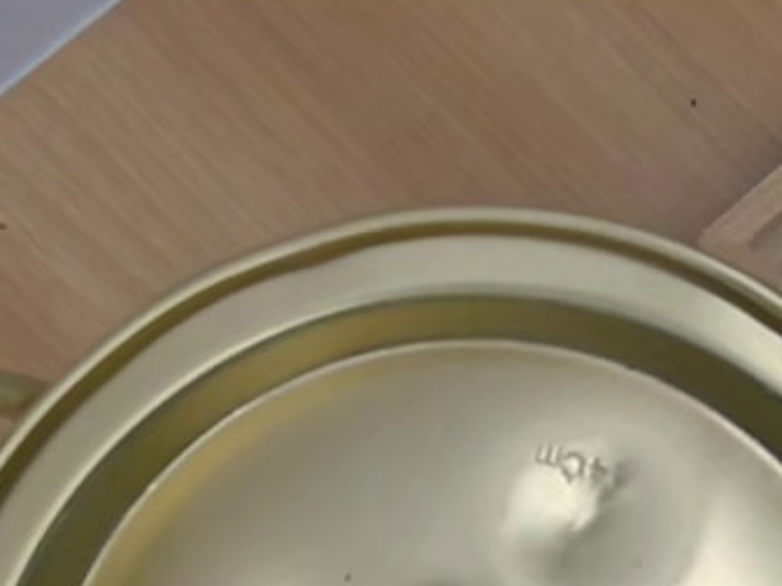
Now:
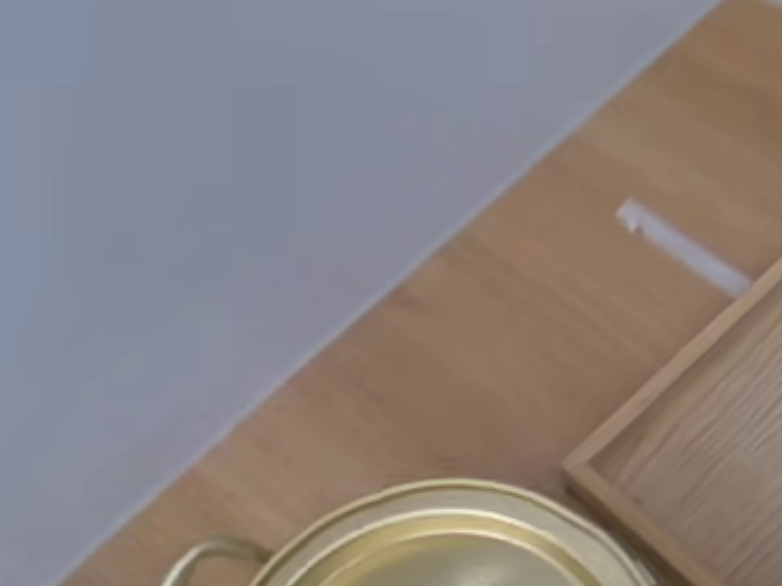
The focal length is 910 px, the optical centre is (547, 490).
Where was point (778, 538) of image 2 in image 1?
out of view
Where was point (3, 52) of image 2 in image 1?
out of view
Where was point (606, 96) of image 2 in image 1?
out of view
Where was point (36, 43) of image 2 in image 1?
out of view
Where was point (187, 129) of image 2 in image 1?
out of view
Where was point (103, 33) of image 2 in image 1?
out of view
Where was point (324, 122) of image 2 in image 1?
out of view
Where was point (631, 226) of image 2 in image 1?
out of view
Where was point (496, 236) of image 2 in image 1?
out of view
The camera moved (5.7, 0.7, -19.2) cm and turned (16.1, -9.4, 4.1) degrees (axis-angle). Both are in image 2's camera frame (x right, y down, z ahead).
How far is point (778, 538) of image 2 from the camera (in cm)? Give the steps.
Same point in image 1: out of view, so can't triangulate
Estimated depth: about 37.4 cm
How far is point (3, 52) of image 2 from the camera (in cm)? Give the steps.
Same point in image 1: out of view, so can't triangulate
Estimated depth: about 26.9 cm
